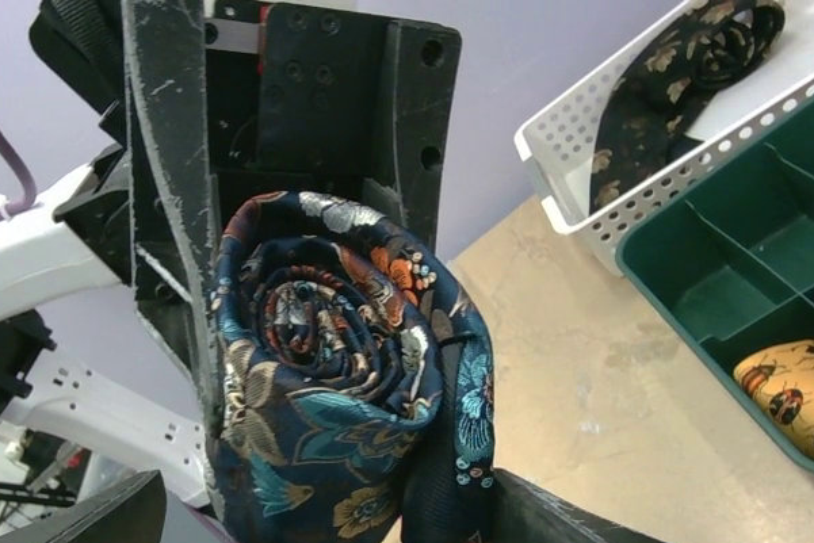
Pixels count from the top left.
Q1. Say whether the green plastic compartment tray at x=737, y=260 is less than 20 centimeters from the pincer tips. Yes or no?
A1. no

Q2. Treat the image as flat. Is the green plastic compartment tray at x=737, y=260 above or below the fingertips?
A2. above

